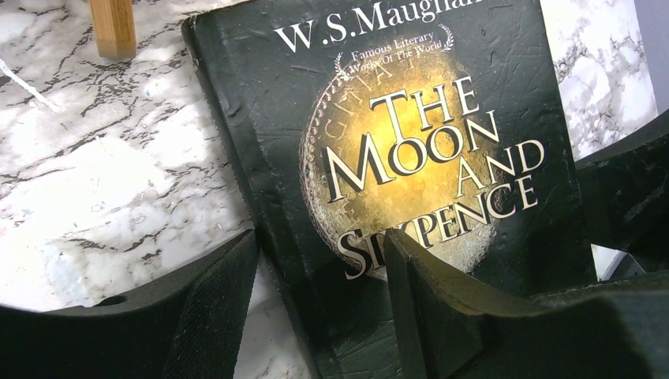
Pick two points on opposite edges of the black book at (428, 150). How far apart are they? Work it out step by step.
Actual size ≈ 15.2 cm
Edge pixels: (251, 212), (560, 105)
Size in the image = √((560 − 251)² + (212 − 105)²) = 327 px
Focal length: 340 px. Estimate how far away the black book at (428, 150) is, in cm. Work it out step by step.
Distance from the camera = focal length × actual size ÷ size in the image = 340 × 15.2 ÷ 327 = 15.8 cm
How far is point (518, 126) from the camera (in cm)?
15.9
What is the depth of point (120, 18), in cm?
10.7
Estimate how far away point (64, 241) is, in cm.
11.8
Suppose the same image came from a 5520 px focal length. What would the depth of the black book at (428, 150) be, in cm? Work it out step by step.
Distance from the camera = focal length × actual size ÷ size in the image = 5520 × 15.2 ÷ 327 = 256.6 cm
